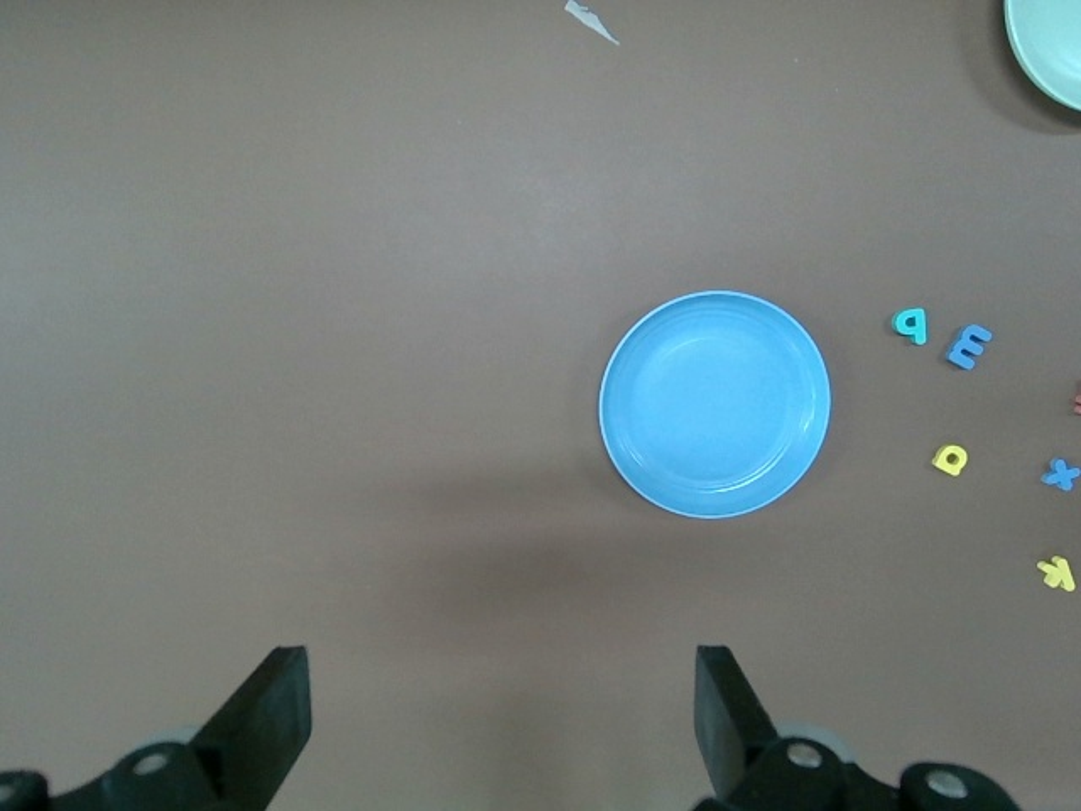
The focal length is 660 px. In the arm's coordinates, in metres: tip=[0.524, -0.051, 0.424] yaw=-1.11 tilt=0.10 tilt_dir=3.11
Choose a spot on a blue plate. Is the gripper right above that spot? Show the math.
Blue plate: at (715, 387)
Going straight down, the gripper lands at: (556, 399)
Offset right in the image: about 0.140 m
Offset up in the image: about 0.009 m
Image right, in the arm's axes = (cos(yaw), sin(yaw)) = (cos(-1.11), sin(-1.11)) = (0.445, -0.896)
Image up, in the arm's axes = (-sin(yaw), cos(yaw)) = (0.896, 0.445)
Move = offset right * image right + offset up * image up = 0.140 * (0.445, -0.896) + 0.009 * (0.896, 0.445) = (0.070, -0.121) m
New position = tip + move = (0.524, -0.051) + (0.070, -0.121) = (0.594, -0.172) m
Distance to move = sqrt(0.070^2 + (-0.121)^2) = 0.140 m
Lined up (within 0.02 m)? 0.140 >= 0.02, so no
